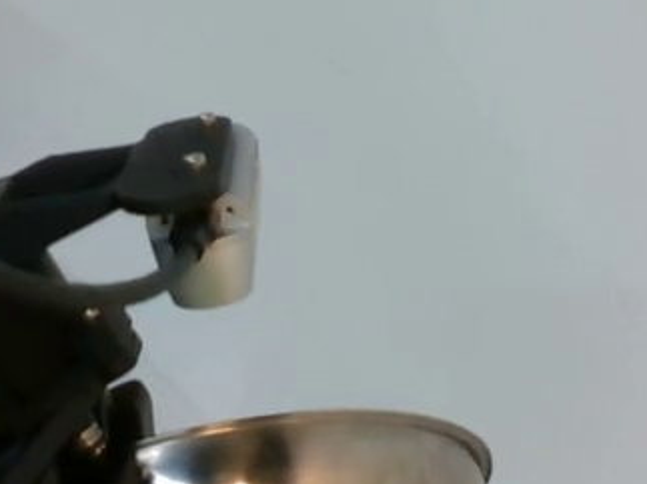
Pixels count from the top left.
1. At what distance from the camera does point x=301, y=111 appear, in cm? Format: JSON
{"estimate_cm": 72.2}
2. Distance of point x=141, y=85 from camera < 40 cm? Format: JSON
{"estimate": false}
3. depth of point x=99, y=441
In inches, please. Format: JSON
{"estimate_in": 12.8}
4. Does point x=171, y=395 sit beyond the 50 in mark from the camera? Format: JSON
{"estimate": false}
